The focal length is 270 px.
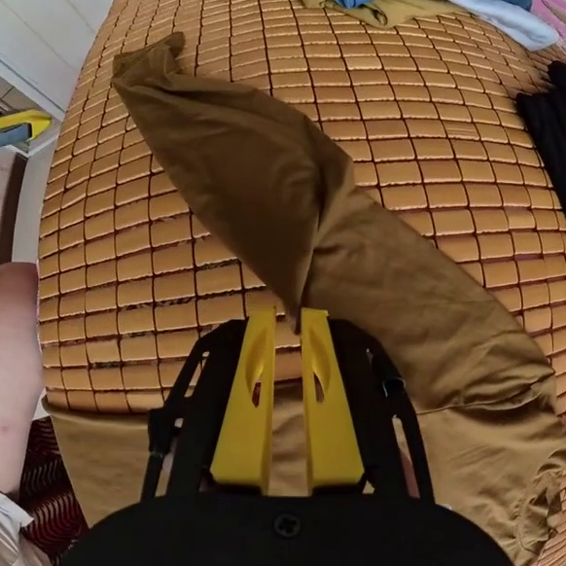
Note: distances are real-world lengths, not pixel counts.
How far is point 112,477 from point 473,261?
1.233ft

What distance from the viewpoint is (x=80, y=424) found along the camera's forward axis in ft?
0.642

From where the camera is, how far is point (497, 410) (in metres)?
0.164

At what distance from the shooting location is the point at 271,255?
0.195 m

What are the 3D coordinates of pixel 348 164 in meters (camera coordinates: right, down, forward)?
(0.050, -0.092, 0.199)

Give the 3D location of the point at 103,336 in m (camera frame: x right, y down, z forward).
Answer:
(-0.157, 0.043, 0.205)

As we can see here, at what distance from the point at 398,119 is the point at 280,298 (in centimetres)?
18.7

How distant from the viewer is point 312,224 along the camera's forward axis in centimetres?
19.5

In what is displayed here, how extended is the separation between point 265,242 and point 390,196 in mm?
101

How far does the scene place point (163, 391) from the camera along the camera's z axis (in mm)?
196

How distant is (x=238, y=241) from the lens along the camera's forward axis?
0.654 ft

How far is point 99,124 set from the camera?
23.5 cm

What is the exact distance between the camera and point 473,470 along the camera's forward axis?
0.163 metres

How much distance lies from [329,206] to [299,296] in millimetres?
69

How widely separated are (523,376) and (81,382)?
391mm

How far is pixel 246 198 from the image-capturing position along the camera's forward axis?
0.202m

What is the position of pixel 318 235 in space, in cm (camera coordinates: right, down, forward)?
(2.5, -3.4, 19.4)

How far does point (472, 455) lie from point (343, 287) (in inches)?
7.13
